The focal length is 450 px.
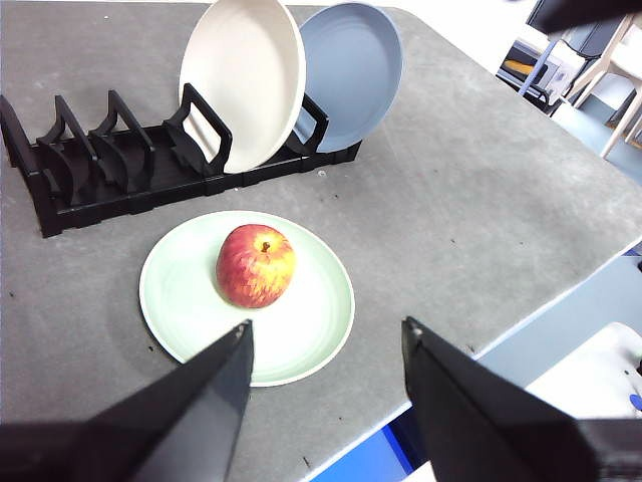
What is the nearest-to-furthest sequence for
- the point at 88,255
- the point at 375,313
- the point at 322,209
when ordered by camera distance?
the point at 88,255 < the point at 375,313 < the point at 322,209

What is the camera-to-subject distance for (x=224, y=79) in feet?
1.78

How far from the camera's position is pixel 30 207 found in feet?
1.47

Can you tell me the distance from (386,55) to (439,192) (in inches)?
7.99

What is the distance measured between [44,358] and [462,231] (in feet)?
1.60

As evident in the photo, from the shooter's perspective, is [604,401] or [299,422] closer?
[299,422]

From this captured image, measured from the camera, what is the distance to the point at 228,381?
0.344ft

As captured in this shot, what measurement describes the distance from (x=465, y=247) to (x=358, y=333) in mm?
219

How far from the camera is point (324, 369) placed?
42.0cm

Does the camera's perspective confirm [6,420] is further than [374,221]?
No

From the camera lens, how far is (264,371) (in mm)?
396

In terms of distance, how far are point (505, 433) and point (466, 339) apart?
440 mm

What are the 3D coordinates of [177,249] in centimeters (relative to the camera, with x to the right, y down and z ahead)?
(-14.8, 0.8, 44.6)

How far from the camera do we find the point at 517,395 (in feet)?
0.29

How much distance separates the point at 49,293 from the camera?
1.295 feet

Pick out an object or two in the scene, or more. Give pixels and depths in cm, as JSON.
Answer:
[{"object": "plate rack", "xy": [151, 166], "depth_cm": 45.5}]

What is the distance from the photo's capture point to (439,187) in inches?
26.31

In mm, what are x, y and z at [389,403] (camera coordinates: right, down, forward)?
(56, 147, 415)
